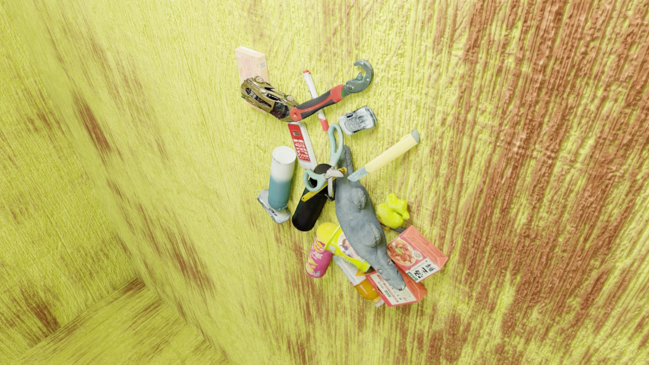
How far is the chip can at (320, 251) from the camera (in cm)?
134.5
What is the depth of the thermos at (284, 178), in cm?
130.1
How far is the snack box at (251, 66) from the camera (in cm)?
116.9
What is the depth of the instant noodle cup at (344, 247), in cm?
119.1
